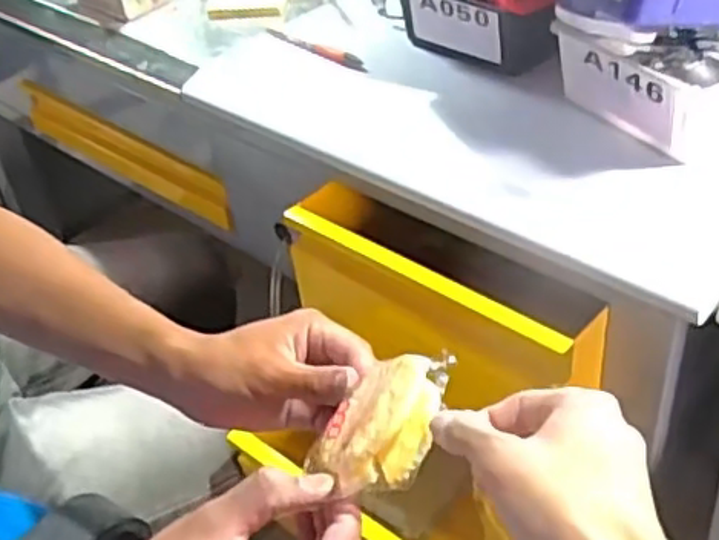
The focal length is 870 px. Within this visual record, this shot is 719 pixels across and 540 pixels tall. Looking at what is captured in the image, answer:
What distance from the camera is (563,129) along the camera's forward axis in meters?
0.645

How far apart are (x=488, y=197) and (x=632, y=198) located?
0.320 feet

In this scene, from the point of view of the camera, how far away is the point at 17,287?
1.959ft

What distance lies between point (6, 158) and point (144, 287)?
0.643 m

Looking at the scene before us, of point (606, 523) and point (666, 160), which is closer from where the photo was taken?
point (606, 523)

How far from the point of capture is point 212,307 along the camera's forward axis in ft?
3.276

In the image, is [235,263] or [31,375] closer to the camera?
[31,375]

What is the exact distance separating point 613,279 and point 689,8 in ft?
0.572

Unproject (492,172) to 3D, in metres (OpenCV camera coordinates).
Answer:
(0.097, -0.071, 0.627)

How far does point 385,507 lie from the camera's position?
2.574ft

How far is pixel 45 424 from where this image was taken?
78.5cm

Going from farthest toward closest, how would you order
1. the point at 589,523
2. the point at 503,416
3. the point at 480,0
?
the point at 480,0, the point at 503,416, the point at 589,523

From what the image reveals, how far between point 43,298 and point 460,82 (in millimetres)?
372

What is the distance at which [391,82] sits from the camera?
2.434ft

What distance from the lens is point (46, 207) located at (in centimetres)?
149.5

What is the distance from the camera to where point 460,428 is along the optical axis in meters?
0.385

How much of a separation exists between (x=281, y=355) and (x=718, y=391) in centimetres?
32.3

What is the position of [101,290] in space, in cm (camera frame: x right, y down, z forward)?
(-17.0, 1.4, 57.7)

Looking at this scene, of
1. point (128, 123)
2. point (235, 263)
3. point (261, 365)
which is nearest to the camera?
point (261, 365)

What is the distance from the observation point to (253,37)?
0.844 metres

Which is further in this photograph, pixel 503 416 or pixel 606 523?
pixel 503 416

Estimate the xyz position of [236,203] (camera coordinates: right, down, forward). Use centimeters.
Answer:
(-12.5, -6.8, 88.4)

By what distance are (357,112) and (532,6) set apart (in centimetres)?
16.2
